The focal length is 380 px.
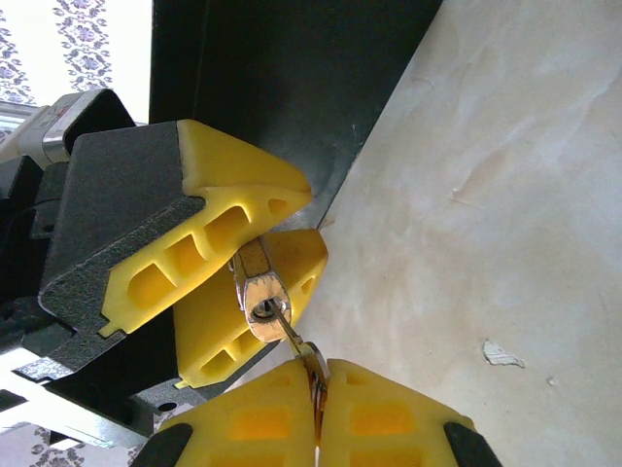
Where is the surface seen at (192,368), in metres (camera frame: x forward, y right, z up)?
(0.116, -0.036, -0.040)

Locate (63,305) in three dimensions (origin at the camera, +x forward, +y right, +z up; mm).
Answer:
(80, -52, -14)

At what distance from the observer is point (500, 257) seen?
0.316 feet

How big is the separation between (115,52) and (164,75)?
62.9 cm

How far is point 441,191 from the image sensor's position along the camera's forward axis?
0.118m

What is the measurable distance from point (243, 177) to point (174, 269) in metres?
0.028

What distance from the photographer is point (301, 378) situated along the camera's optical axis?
0.080 meters

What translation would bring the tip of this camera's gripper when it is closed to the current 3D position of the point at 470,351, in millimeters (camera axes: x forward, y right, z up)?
(10, 43, 4)

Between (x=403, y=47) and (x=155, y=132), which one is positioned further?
(x=403, y=47)

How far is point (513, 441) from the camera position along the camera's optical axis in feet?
0.294

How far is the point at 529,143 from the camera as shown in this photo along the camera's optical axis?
0.090 m

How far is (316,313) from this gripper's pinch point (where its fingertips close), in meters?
0.109

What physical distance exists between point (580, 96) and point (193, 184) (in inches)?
3.37

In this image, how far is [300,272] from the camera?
0.417ft

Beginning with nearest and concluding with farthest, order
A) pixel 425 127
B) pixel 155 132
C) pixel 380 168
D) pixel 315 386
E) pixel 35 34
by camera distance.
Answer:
1. pixel 315 386
2. pixel 155 132
3. pixel 425 127
4. pixel 380 168
5. pixel 35 34

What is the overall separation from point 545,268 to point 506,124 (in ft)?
0.124

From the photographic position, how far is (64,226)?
0.085 m

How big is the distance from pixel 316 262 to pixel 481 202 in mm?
55

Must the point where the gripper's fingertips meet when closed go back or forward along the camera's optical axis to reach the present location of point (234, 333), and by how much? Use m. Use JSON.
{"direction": "forward", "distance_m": 0.027}

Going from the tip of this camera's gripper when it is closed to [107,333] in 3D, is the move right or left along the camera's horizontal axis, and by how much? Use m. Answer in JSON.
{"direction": "left", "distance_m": 0.049}

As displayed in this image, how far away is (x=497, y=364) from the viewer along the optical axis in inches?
3.75

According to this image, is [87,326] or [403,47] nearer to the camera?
[87,326]

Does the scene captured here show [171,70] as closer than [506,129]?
No

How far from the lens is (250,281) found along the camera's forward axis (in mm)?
97

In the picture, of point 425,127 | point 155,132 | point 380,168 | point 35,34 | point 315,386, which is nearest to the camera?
point 315,386

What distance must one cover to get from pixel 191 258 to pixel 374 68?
0.095 metres

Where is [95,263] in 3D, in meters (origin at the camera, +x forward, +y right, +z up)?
(0.079, -0.045, -0.005)
